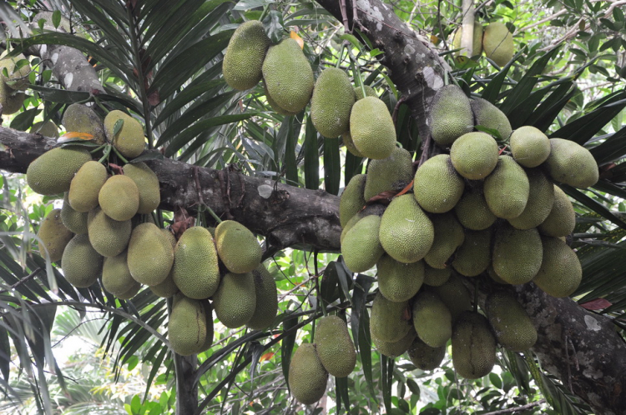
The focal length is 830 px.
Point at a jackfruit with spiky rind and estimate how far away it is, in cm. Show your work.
Pixel: (288, 76)
Edges: (281, 41), (296, 112)
Size in the image = √((296 - 281)² + (112 - 41)²) = 73 px
Actual size ≈ 33.0 cm
Distance = focal length × actual size / size in the image = 830 × 33.0 / 73 = 375.2 cm
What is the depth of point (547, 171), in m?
3.549
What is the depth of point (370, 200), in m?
3.846
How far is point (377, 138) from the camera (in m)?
3.559
